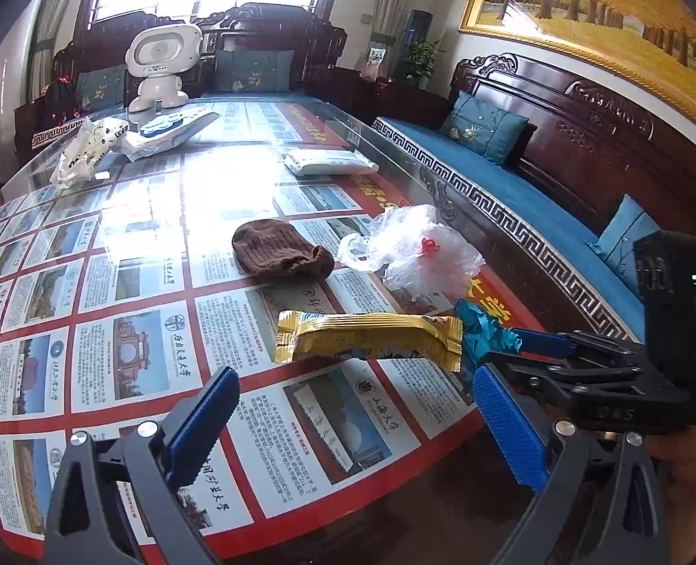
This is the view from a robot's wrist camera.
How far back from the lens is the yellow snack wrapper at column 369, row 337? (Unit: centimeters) Roughly 16.5 centimeters
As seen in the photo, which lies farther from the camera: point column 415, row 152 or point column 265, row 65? Point column 265, row 65
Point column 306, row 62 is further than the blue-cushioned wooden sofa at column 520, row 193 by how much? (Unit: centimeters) Roughly 61.5 centimeters
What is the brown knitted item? Sock
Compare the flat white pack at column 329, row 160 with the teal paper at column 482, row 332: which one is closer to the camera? The teal paper
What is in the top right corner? It is a gold-framed painting of trees.
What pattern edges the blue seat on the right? A Greek key pattern
